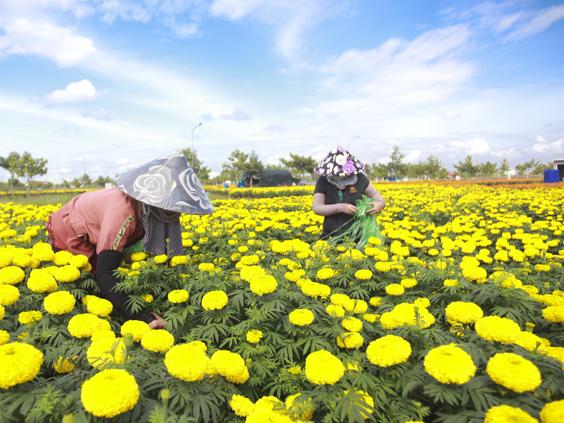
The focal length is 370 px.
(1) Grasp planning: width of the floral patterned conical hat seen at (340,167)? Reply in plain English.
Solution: It measures about 0.35 metres.
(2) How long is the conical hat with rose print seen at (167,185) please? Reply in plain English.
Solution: Looks like 0.45 metres.
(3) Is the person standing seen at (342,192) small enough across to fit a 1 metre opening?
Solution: yes
